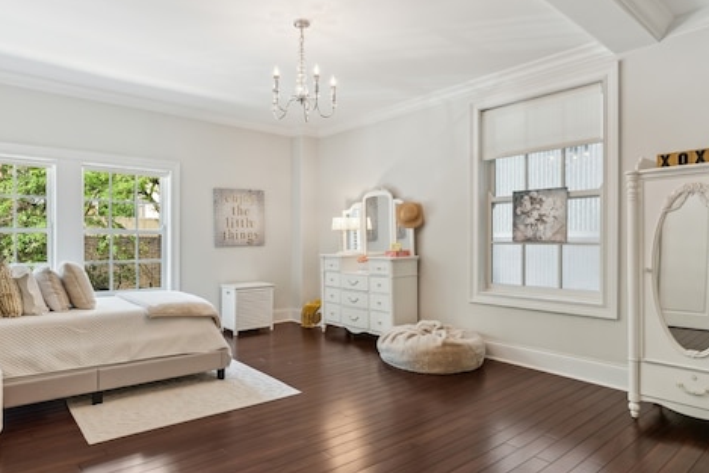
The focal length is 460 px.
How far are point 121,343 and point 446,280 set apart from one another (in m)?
3.32

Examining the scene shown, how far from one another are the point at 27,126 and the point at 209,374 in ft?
10.2

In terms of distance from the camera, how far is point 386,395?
362cm

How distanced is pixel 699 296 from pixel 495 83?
257 cm

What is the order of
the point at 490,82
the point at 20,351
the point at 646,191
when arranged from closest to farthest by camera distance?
1. the point at 20,351
2. the point at 646,191
3. the point at 490,82

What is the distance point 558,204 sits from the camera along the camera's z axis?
14.6 feet

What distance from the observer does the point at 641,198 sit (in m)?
3.36

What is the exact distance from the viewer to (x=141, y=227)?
5.30 m

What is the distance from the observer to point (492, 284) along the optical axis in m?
4.93

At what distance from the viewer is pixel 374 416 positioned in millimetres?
3185

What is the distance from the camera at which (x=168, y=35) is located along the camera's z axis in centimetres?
357

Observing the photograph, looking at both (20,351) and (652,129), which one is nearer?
(20,351)

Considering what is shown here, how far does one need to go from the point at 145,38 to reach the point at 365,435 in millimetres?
3408

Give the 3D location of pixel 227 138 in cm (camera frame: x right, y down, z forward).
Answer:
(-169, -129, 599)

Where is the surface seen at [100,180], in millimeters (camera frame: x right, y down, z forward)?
(-2875, -633, 4986)

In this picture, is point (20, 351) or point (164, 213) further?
point (164, 213)

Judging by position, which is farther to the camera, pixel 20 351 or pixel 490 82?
pixel 490 82

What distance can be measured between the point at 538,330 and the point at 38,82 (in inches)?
213

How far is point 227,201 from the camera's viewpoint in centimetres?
595

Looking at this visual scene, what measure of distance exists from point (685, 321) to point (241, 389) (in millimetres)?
3118

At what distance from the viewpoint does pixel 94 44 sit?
3.70 meters

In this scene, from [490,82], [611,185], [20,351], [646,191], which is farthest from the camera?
[490,82]

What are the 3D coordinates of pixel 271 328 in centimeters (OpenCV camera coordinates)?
(-110, 121, 599)
